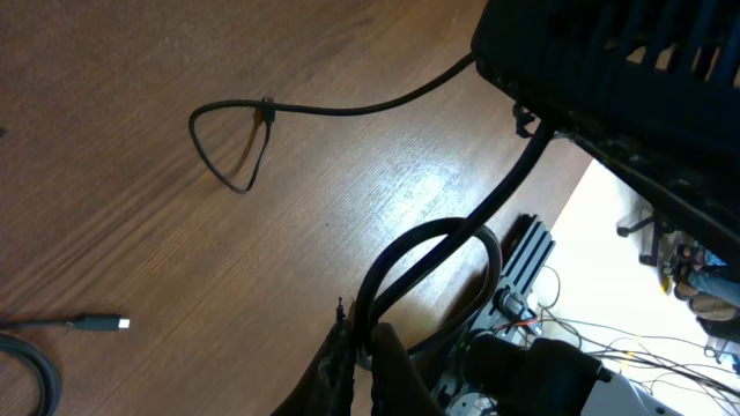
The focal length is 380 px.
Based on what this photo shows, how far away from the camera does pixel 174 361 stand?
0.306 metres

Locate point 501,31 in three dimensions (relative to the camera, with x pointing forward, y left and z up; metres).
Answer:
(0.079, -0.028, 0.038)

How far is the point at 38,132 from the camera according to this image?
0.259 metres

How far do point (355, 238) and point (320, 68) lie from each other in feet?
0.561

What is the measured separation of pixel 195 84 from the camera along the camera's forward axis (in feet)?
1.009

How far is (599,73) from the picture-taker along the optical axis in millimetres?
67

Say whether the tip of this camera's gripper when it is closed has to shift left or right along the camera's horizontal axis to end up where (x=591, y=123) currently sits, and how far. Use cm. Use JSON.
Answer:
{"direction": "right", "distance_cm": 4.3}

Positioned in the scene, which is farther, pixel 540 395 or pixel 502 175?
pixel 502 175

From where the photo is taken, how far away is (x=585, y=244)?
2.086m

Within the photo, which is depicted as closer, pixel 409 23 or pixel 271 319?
pixel 271 319

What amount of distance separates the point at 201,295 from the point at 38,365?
0.112 m

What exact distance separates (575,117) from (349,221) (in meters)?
0.317

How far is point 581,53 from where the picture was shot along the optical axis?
70 millimetres

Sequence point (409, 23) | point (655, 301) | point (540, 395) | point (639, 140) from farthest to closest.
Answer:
point (655, 301) → point (409, 23) → point (540, 395) → point (639, 140)

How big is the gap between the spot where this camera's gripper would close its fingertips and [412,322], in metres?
0.349

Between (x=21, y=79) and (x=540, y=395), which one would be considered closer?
(x=21, y=79)

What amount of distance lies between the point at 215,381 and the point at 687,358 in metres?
3.632

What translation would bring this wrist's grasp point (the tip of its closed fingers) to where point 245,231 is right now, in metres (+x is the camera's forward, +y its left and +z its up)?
(0.237, 0.110, 0.013)

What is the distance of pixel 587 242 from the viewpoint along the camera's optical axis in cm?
209.8

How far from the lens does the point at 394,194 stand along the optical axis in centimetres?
40.9

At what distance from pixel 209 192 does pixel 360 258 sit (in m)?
0.159

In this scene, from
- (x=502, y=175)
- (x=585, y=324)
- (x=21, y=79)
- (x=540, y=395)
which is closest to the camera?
(x=21, y=79)

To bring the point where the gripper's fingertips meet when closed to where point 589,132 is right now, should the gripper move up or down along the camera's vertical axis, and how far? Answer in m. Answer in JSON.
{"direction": "up", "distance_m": 0.049}

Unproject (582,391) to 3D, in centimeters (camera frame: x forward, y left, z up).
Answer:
(30.8, -17.5, -15.1)

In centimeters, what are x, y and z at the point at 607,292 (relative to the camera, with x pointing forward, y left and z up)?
(221.6, -141.0, -50.2)

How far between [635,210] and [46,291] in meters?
2.814

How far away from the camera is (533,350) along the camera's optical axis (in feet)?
1.162
